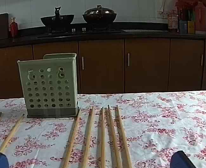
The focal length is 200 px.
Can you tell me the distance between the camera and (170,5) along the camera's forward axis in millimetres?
2078

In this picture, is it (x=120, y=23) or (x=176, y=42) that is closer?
(x=176, y=42)

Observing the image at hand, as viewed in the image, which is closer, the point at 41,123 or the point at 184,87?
the point at 41,123

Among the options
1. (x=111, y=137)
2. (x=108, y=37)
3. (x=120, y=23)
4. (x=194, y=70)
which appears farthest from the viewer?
(x=120, y=23)

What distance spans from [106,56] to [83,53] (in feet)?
0.625

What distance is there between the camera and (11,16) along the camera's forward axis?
1913 millimetres

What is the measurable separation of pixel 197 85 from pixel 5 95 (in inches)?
71.59

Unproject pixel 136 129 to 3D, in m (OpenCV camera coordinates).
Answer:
(0.072, 0.095, 0.402)

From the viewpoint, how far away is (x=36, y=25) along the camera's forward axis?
198.0 cm

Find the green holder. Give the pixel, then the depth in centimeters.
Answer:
(48,86), 43.1 centimeters

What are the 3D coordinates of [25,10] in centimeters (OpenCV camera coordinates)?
(-83.8, -82.6, 191.8)

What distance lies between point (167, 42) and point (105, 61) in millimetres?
573

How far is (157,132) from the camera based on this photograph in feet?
1.267

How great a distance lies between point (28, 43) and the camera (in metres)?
1.487

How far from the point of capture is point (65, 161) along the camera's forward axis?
0.292 metres

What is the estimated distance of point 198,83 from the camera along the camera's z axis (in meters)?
1.758

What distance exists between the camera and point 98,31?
1.682m

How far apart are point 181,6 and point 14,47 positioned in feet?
5.887

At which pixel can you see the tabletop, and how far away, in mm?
(202, 134), 365 mm
